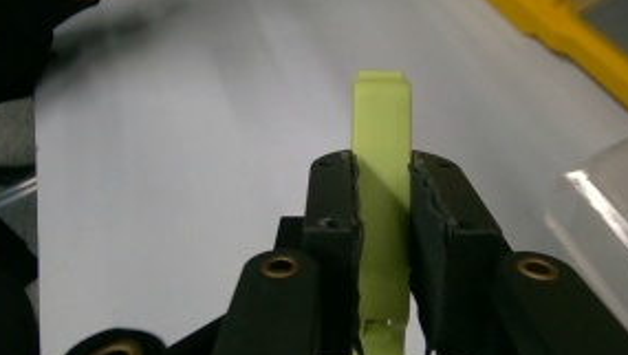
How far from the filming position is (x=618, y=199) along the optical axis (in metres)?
0.122

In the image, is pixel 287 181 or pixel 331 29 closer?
pixel 287 181

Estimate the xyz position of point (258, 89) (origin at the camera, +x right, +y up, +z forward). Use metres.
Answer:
(-0.037, 0.060, 0.321)

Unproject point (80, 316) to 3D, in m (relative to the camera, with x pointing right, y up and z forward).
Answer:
(-0.130, -0.077, 0.274)

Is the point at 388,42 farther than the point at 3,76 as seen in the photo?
No

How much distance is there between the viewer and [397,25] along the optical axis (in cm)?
31.5

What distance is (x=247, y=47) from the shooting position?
0.346m

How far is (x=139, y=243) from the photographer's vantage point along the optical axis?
0.286 metres

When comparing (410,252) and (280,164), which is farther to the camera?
(280,164)

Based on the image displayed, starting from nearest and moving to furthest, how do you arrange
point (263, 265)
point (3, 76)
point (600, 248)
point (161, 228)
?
1. point (263, 265)
2. point (600, 248)
3. point (161, 228)
4. point (3, 76)

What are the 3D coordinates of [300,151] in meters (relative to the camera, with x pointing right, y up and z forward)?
(-0.008, 0.016, 0.285)

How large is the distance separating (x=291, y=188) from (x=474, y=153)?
0.102m

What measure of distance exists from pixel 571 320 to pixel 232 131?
27.0cm

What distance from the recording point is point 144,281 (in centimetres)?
27.3

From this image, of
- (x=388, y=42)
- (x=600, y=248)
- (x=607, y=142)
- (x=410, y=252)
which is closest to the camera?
(x=410, y=252)

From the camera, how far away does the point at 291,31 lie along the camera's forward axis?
34.1 centimetres

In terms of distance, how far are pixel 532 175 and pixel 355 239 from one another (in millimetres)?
193

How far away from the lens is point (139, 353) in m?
0.058

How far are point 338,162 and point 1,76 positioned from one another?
1.201ft

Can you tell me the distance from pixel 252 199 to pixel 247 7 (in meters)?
0.173

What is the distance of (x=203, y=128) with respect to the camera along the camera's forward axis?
1.041 feet

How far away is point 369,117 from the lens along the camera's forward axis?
94 mm

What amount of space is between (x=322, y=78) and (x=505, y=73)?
112 mm
